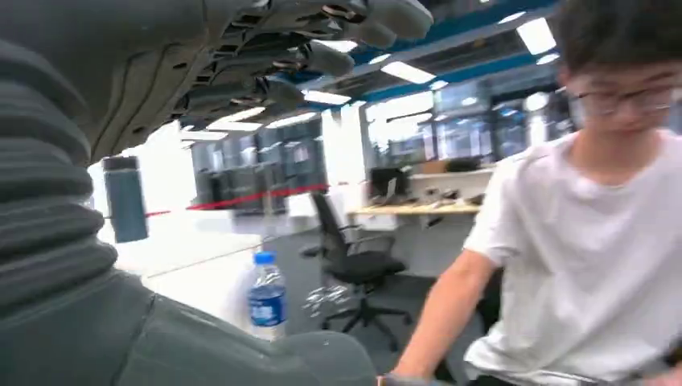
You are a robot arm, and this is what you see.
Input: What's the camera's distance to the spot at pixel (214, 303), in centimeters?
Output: That's 55.8 centimeters.
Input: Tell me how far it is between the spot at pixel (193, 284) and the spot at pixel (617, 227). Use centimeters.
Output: About 73.8 centimeters apart.
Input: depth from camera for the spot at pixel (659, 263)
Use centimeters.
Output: Maybe 61.0 centimeters.
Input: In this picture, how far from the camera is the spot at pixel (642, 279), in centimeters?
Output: About 61.8 centimeters from the camera.
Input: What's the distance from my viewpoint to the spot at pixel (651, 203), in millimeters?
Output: 603 millimeters or so.
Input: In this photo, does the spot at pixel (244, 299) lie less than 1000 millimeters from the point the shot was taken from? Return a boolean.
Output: true
